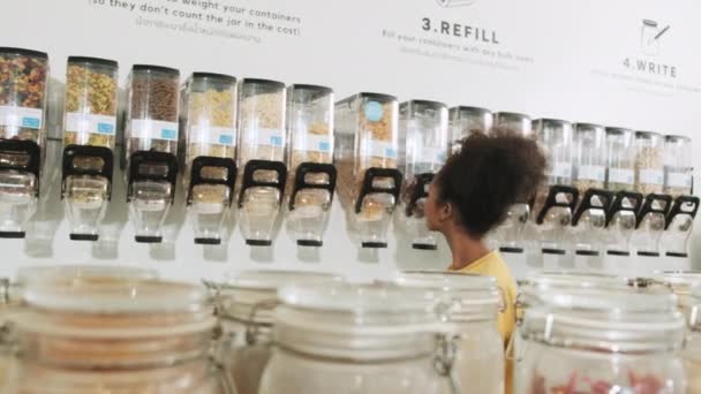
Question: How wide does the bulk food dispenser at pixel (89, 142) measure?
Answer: ~0.16 m

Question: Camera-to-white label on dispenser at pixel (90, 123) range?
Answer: ~3.55 m

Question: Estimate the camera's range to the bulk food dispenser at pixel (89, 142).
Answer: ~3.53 m

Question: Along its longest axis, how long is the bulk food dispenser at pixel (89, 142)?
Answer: ~0.59 m

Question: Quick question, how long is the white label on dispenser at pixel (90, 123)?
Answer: ~0.16 m

